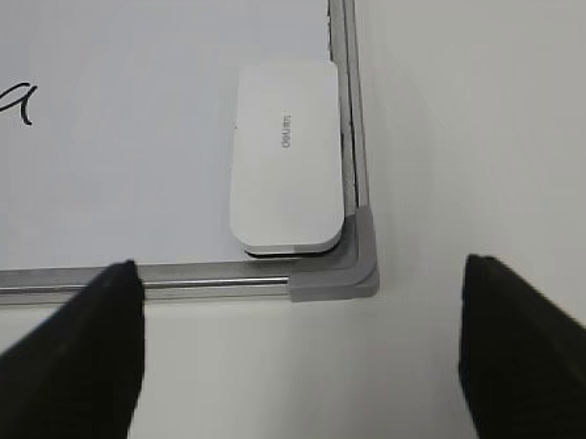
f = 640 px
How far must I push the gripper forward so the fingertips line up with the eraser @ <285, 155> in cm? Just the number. 25.6
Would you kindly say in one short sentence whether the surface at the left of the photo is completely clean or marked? It is marked with a black squiggle near the left edge.
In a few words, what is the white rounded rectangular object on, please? A whiteboard with a grey frame
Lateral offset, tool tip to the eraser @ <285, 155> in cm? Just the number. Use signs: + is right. -0.3
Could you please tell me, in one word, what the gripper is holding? Nothing
